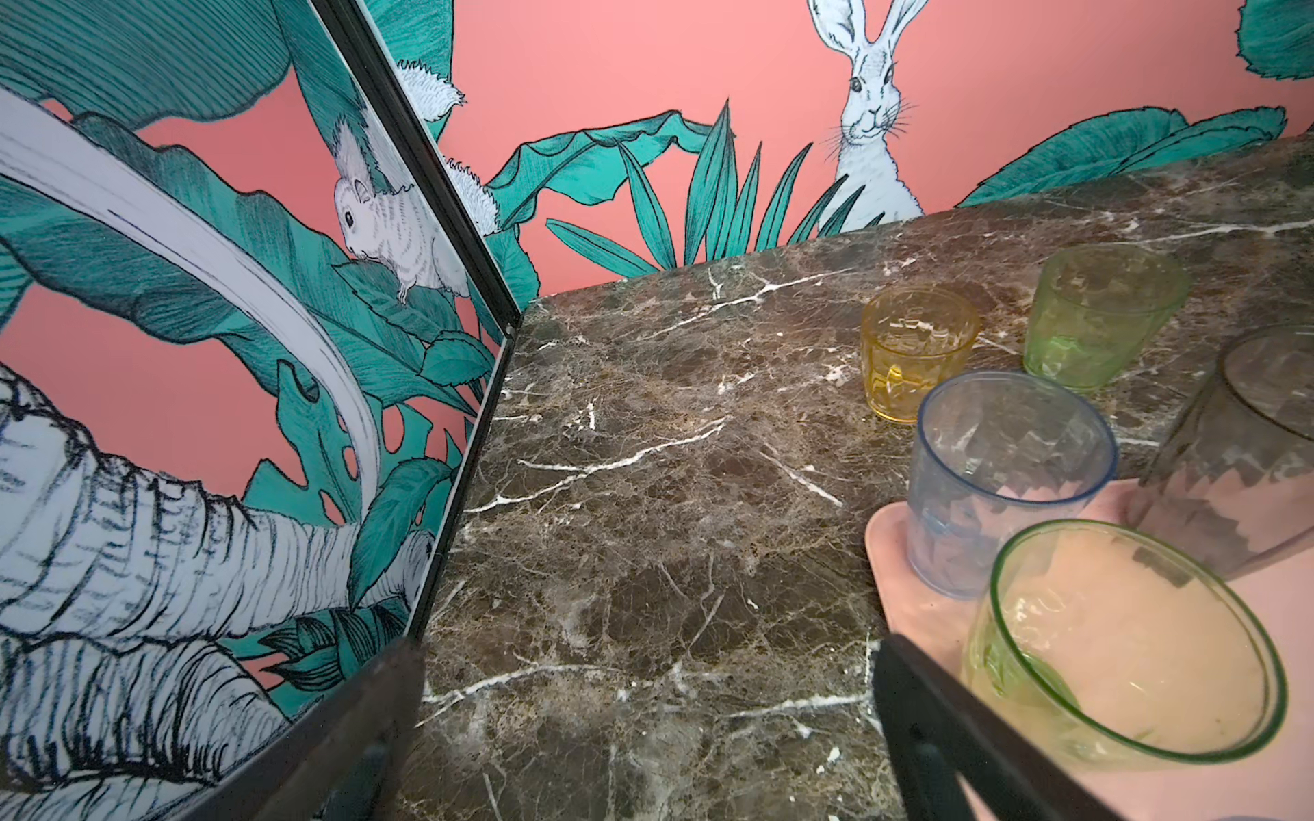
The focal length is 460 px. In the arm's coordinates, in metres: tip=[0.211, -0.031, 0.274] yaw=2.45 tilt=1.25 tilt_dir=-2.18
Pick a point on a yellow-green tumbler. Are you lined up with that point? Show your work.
Yellow-green tumbler: at (1124, 639)
Spot straight below the gripper: (741, 808)
Offset right in the image ≈ 0.194 m
Offset up in the image ≈ 0.045 m
Image right, in the arm's axes = (cos(yaw), sin(yaw)) = (cos(2.45), sin(2.45)) = (-0.770, 0.638)
Image up, in the arm's axes = (-sin(yaw), cos(yaw)) = (-0.638, -0.770)
Move = offset right · image right + offset up · image up = 0.194 · (-0.770, 0.638) + 0.045 · (-0.638, -0.770) = (-0.178, 0.089) m
Goal = tip + move = (0.211, -0.031) + (-0.178, 0.089) = (0.033, 0.058) m
Distance to move = √((-0.178)² + 0.089²) = 0.199 m
Lined up (within 0.02 m)? 0.199 ≥ 0.02, so no
